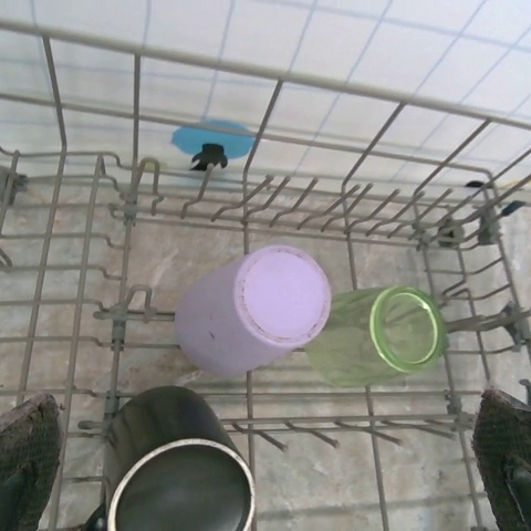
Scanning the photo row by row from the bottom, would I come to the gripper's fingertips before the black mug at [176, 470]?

no

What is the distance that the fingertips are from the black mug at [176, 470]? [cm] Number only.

16.2

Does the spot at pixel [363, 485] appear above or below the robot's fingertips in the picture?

below

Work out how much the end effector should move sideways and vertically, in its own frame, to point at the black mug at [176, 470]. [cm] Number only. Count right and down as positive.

-4.8, 12.9

